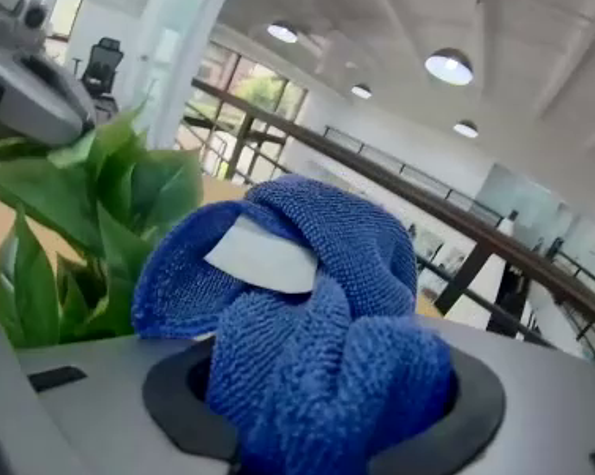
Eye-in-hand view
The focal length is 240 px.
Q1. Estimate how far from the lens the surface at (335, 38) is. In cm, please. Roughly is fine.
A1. 365 centimeters

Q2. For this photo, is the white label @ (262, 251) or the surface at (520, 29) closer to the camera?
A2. the white label @ (262, 251)

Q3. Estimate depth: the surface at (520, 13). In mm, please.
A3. 1376 millimeters

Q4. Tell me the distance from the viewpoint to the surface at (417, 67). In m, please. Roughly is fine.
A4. 3.88 meters

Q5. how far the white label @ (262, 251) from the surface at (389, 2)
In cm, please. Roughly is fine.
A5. 449 centimeters

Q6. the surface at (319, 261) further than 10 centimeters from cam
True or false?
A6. false

